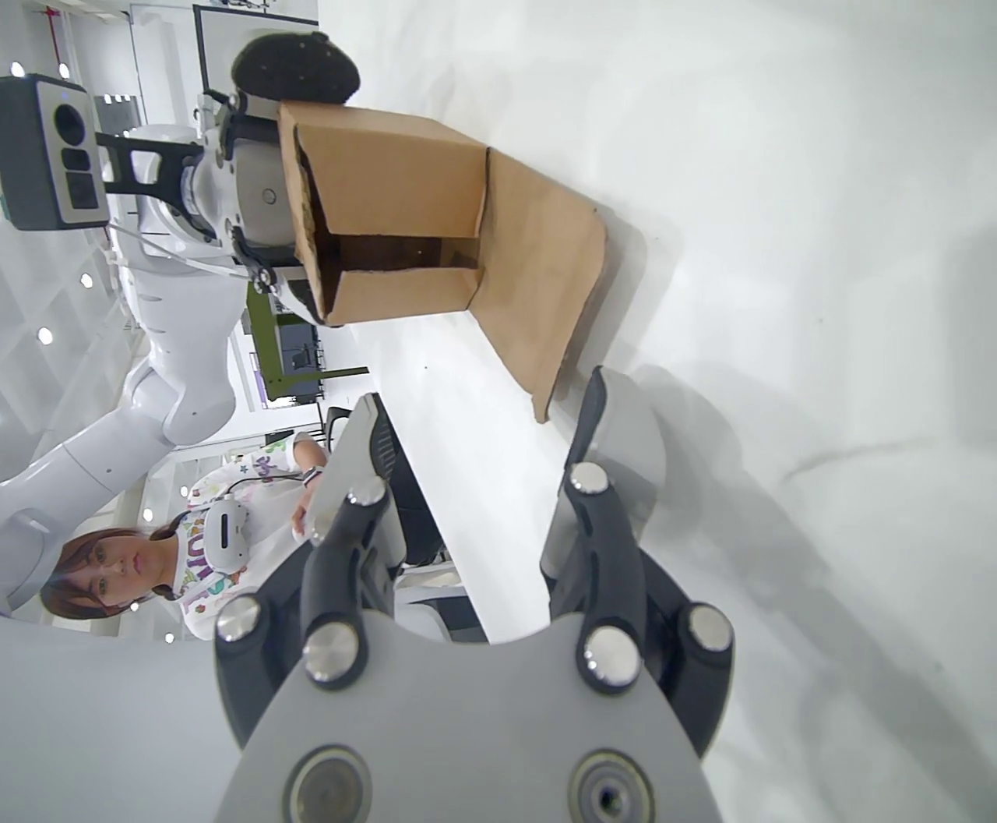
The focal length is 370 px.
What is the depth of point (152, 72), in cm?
379.4
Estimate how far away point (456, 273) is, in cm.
17.8
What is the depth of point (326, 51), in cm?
15.8
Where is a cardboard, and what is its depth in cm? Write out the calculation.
Pixel: (410, 218)
Edges: (388, 318), (471, 139)
Apparent size = sqrt((471 - 388)^2 + (318 - 139)^2) = 197 px
Real size: about 8.6 cm
Depth = focal length * real size / apparent size = 370 * 8.6 / 197 = 16.2 cm
